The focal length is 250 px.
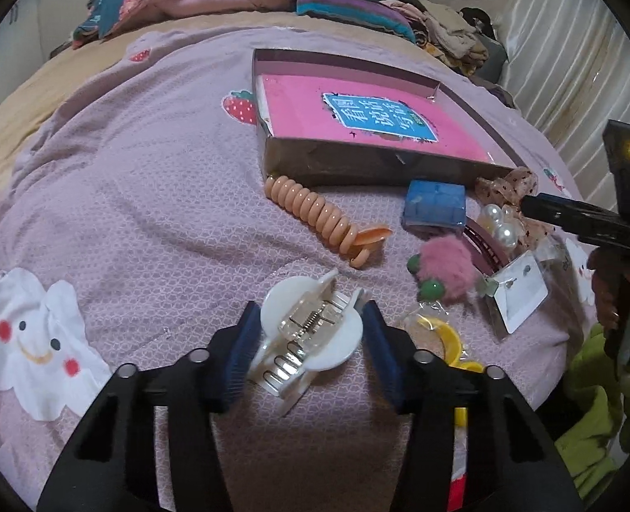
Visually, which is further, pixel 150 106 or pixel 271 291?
pixel 150 106

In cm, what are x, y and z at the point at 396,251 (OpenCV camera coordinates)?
(5.2, -0.2, 15.6)

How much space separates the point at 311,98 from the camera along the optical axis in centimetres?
24.1

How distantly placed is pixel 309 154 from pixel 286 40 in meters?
0.42

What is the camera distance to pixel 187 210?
0.13 meters

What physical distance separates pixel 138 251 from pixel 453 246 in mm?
180

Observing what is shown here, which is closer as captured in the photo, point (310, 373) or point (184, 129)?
point (310, 373)

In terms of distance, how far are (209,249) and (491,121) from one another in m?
0.55

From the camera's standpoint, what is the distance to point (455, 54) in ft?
3.69

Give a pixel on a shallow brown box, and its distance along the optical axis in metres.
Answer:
(372, 165), 0.160 metres

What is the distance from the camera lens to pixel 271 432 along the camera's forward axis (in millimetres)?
92

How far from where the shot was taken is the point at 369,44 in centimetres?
48.3

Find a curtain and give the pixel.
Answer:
(557, 57)

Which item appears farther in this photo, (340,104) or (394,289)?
(340,104)

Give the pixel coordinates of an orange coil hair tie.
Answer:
(315, 215)

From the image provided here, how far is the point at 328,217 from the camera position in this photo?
5.54 inches

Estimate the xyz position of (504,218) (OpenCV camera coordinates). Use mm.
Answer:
(153, -28, 161)

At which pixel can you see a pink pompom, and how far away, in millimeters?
[449, 268], 130 millimeters

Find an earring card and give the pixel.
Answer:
(520, 291)

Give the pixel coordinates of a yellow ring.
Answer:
[446,338]

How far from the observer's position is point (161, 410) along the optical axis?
0.279 ft

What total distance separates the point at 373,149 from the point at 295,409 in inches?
5.99

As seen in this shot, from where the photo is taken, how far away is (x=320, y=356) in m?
0.10
